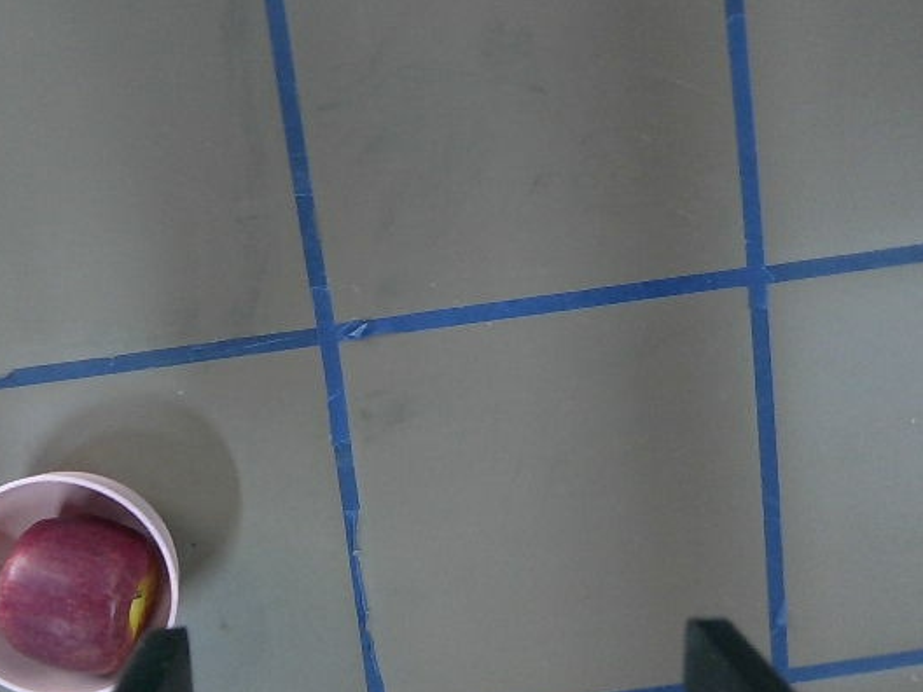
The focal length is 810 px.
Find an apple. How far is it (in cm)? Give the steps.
Position in the image: (69, 591)
Edge pixels: (45, 663), (111, 521)
Size in pixels = √((111 − 45)² + (663 − 521)²) = 157 px
True size ≈ 7.4 cm
Depth = focal length × true size / size in pixels = 810 × 7.4 / 157 = 38.2 cm
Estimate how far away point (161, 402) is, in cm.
44.7
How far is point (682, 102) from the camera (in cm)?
42.6
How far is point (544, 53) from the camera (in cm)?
42.2
